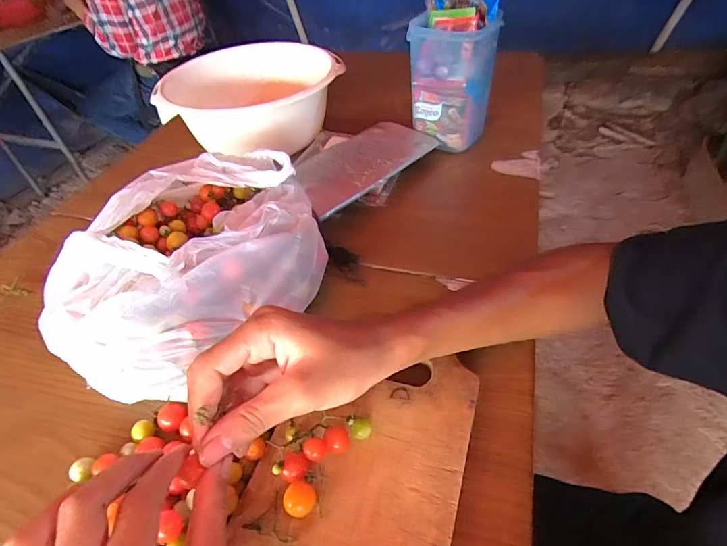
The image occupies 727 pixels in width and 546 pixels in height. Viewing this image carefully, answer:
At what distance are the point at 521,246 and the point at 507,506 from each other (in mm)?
247

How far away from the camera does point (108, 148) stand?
231.5cm

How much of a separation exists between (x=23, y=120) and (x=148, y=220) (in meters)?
1.828

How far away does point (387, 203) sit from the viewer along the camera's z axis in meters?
0.480

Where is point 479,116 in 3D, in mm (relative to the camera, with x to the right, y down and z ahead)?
(157, -212, 554)

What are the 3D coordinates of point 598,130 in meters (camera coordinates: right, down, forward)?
(1.176, -0.711, 2.046)

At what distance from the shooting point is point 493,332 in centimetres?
31.6

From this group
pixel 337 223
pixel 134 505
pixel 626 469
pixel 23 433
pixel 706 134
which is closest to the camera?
pixel 134 505

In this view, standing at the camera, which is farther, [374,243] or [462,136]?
[462,136]

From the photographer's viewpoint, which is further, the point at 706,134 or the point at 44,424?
the point at 706,134

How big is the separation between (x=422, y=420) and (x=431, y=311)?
0.264 ft

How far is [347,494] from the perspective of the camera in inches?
10.64

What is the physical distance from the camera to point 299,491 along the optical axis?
10.20 inches

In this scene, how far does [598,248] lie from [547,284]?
7.8cm

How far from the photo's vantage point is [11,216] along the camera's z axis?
1.952m

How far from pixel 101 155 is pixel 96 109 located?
2.145ft

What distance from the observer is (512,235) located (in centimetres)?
44.2

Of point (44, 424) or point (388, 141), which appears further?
point (388, 141)

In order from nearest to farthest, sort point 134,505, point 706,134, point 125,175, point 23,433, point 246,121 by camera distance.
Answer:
point 134,505 → point 23,433 → point 246,121 → point 125,175 → point 706,134

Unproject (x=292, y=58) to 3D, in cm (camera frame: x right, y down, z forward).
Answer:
(-11.1, -33.5, 63.9)

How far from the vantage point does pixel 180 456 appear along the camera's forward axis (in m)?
0.216

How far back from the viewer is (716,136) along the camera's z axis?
1.619m

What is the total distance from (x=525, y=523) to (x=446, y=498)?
5.4 cm
